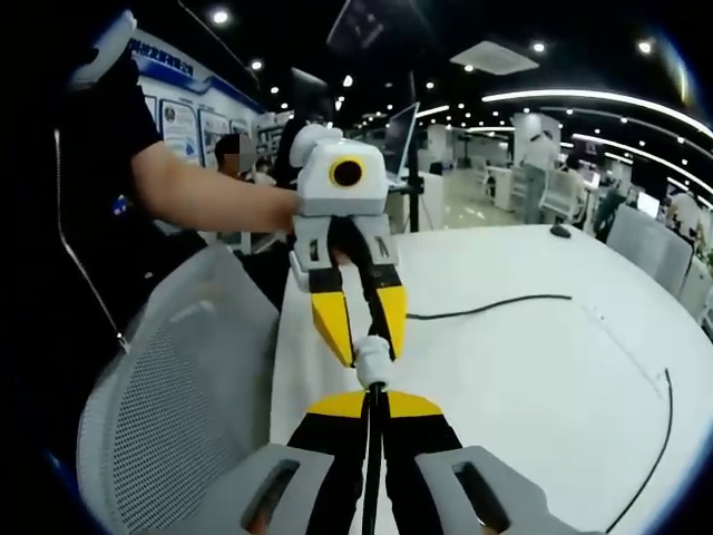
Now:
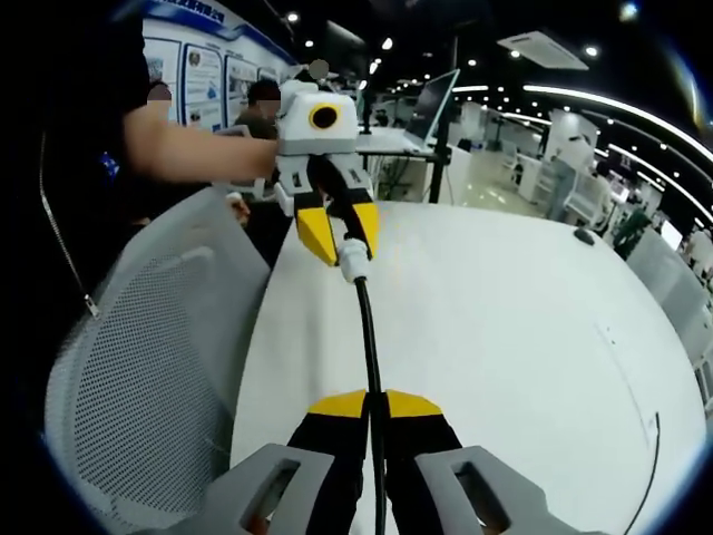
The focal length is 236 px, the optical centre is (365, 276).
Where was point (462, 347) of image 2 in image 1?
[462, 351]
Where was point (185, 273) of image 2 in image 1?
[206, 321]
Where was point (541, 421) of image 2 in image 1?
[548, 399]
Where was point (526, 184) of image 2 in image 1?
[501, 194]
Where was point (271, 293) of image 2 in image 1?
[283, 333]
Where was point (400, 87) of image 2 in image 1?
[366, 122]
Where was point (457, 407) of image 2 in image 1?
[468, 401]
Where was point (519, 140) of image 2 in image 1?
[487, 153]
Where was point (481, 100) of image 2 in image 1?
[445, 121]
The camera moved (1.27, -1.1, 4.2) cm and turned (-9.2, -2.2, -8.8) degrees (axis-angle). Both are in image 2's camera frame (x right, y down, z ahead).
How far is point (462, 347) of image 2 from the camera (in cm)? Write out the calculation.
Same point in image 1: (462, 351)
Lens distortion: too large to triangulate
Depth by eye ≈ 26.4 cm
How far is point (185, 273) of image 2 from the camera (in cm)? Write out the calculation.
Same point in image 1: (206, 321)
Lens distortion: too large to triangulate
Depth by eye ≈ 21.1 cm
